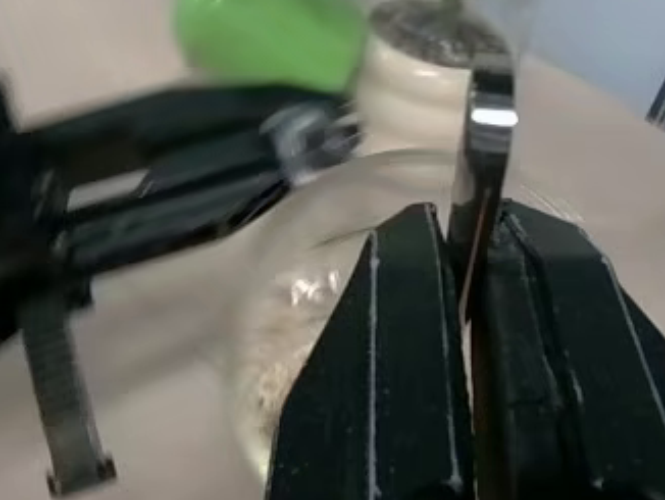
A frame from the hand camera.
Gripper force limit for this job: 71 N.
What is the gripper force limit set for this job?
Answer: The gripper force limit is 71 N.
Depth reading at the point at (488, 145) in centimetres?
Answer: Somewhere near 7.1 centimeters.
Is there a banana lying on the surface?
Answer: No, there isn't one.
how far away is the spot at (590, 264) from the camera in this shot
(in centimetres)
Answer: It's roughly 7.6 centimeters from the lens.
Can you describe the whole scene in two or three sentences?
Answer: A black gripper holds a shiny metal utensil over a clear, rounded container on a pale surface. Behind it are a bright green object and a whitish container with a dark, speckled top. More black mechanical parts reach in from the left, and the picture is somewhat blurry.
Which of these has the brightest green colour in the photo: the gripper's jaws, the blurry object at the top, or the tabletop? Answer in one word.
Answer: Object
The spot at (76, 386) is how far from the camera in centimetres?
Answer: The spot at (76, 386) sits about 16.9 centimeters away.
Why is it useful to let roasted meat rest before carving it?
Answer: Resting helps the meat keep more of its juices when it is cut.
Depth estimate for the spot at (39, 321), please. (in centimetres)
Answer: Approximately 17.1 centimeters.
